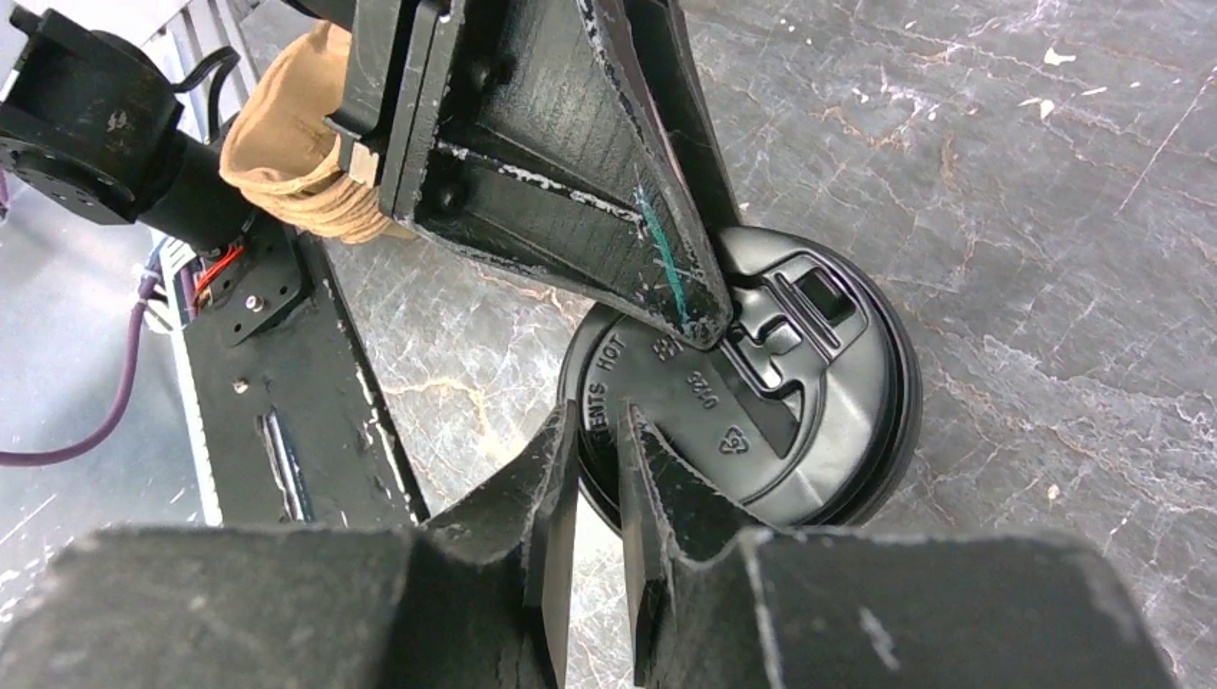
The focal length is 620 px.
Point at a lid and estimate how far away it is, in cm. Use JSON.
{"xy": [784, 409], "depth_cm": 14.3}
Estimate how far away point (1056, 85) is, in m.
0.259
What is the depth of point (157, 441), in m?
0.399
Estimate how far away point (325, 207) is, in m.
0.304
